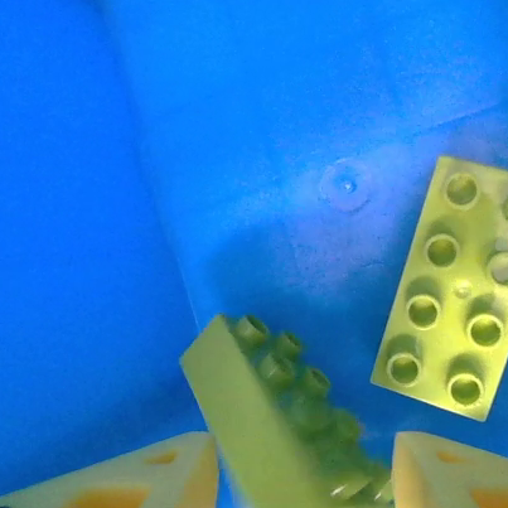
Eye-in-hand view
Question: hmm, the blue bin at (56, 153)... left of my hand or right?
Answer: left

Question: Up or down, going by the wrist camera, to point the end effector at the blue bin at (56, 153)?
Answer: up

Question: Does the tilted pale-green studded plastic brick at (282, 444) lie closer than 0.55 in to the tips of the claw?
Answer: no

